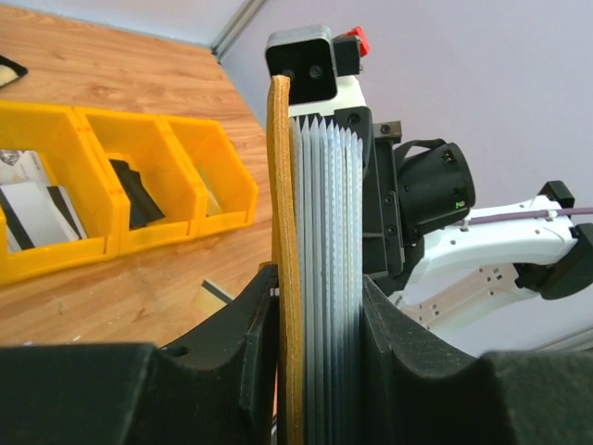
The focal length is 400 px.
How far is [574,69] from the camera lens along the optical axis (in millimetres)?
681

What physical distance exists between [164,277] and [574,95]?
0.76 meters

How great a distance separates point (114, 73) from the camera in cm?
69.3

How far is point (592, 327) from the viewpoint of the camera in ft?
2.47

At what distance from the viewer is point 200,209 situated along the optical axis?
1.843 ft

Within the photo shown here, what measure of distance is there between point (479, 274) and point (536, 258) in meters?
0.11

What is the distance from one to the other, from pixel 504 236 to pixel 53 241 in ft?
1.56

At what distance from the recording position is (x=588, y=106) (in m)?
0.68

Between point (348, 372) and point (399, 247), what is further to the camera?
point (399, 247)

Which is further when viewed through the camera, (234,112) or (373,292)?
(234,112)

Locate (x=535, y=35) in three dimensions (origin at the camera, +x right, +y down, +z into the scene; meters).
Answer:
(0.437, -0.343, 0.701)

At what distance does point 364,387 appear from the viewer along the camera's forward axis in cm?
10.1

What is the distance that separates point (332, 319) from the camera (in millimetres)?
102

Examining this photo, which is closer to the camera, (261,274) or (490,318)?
(261,274)

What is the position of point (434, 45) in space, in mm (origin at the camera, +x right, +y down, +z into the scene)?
(279, -357, 791)

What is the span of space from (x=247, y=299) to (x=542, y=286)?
45.2cm

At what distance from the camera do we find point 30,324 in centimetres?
40.5

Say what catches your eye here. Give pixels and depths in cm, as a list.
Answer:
- bin (100, 243): 45.6 cm
